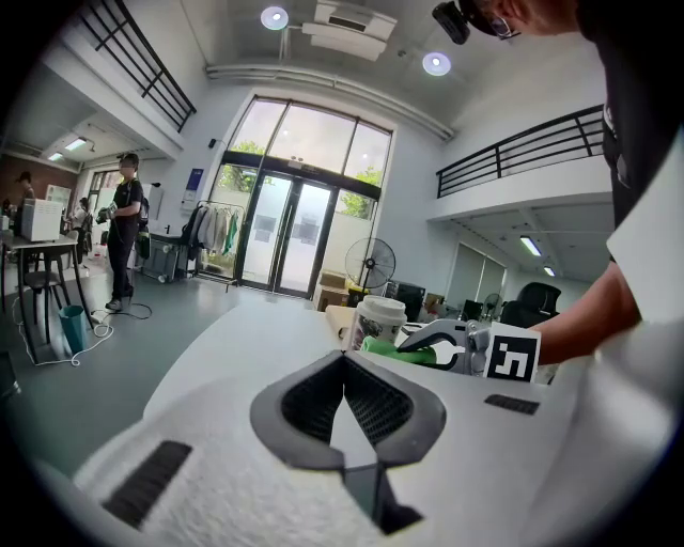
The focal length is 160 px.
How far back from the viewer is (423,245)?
3473 millimetres

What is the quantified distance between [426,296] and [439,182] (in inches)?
111.13

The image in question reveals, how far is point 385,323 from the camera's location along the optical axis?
9.36 inches

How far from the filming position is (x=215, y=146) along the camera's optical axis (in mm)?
2237

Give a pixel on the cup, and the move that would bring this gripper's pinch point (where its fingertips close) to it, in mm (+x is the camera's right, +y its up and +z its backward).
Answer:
(379, 322), offset (51, -25, -129)

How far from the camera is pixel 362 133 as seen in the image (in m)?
3.15

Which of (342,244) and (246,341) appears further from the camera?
(342,244)

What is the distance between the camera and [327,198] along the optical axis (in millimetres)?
3199

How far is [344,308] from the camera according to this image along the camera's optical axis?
26.92 inches

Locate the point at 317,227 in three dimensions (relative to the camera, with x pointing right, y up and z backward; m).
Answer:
(-0.485, 0.923, -3.226)

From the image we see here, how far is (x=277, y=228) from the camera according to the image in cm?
306.4

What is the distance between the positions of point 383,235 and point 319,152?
7.582 ft

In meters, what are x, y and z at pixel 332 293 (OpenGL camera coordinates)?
(-0.139, -0.348, -2.569)

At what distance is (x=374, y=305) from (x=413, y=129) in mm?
4964

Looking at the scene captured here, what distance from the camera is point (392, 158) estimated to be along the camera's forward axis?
10.152 feet

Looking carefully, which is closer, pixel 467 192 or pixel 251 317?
pixel 251 317

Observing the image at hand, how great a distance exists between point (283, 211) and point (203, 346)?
126.85 inches

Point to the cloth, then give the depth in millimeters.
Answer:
(417, 355), 227 millimeters

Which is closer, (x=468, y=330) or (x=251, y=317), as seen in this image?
(x=468, y=330)
